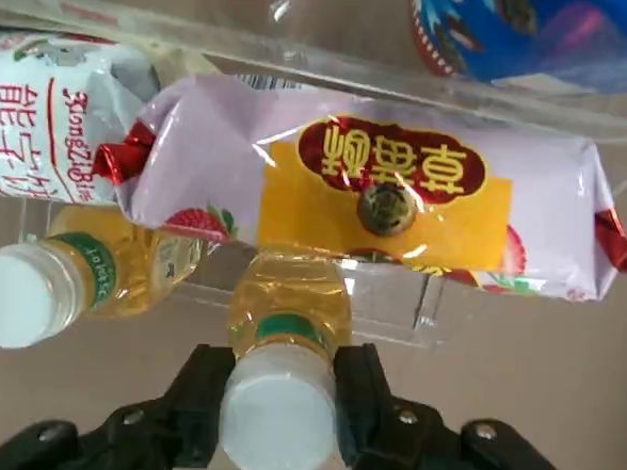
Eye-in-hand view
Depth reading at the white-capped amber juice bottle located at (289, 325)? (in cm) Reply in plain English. Measured from the camera, the white-capped amber juice bottle located at (289, 325) is 14.3 cm away.
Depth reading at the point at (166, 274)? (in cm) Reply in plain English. Measured from the camera, the point at (166, 274) is 24.8 cm away.
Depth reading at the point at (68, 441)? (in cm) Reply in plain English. Measured from the camera, the point at (68, 441) is 8.8 cm away.
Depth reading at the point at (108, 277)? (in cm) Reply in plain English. Measured from the camera, the point at (108, 277) is 19.5 cm away.
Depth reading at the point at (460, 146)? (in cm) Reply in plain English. Measured from the camera, the point at (460, 146) is 13.6 cm away.
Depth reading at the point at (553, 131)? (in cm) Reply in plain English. Measured from the camera, the point at (553, 131) is 14.3 cm away.
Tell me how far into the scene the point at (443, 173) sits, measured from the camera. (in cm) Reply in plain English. The point at (443, 173) appears at a camera distance of 13.4 cm.
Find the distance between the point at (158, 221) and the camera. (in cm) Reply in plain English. The camera depth at the point at (158, 221) is 13.3 cm.
